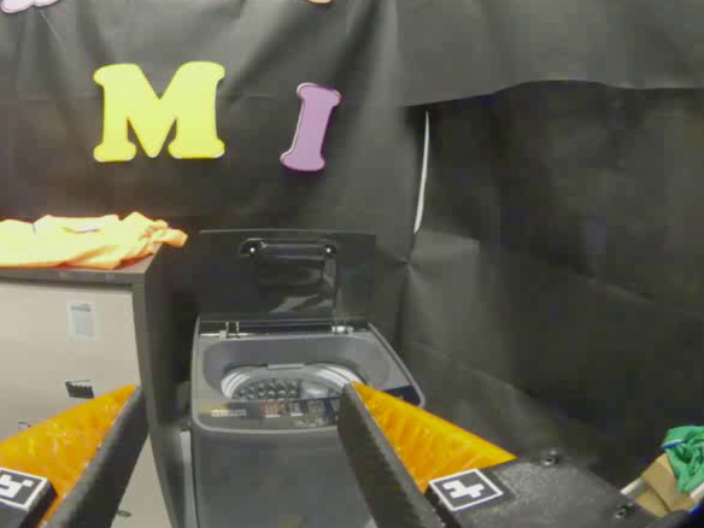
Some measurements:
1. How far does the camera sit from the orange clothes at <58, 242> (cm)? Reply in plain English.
43.9 cm or so.
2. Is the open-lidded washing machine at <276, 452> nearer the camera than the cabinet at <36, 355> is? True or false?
false
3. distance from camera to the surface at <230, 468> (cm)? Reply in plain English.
That's 51.3 cm.
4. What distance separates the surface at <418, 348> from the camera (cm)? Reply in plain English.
Depth: 131.2 cm.
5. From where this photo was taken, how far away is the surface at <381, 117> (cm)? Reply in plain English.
Maybe 114.9 cm.
